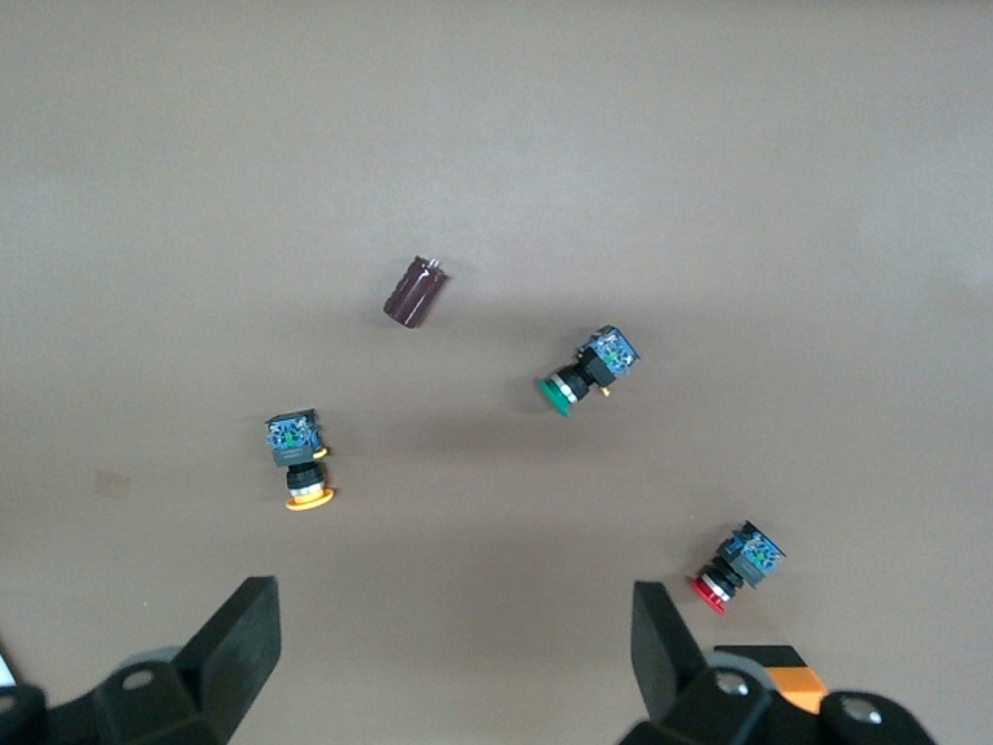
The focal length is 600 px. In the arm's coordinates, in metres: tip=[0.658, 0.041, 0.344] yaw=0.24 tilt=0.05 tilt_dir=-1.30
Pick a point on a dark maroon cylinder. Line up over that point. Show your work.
Dark maroon cylinder: pixel (422, 283)
Spot straight below the gripper: (482, 378)
Gap right in the image: about -0.044 m
Gap up in the image: about 0.081 m
Image right, in the arm's axes = (cos(yaw), sin(yaw)) = (cos(0.24), sin(0.24)) = (0.971, 0.238)
Image up, in the arm's axes = (-sin(yaw), cos(yaw)) = (-0.238, 0.971)
Move = gap right * image right + gap up * image up = -0.044 * (0.971, 0.238) + 0.081 * (-0.238, 0.971) = (-0.062, 0.068) m
New position = tip + move = (0.658, 0.041) + (-0.062, 0.068) = (0.596, 0.109) m
Distance to move = sqrt((-0.062)^2 + 0.068^2) = 0.092 m
Already lined up (within 0.02 m)? 0.092 >= 0.02, so no
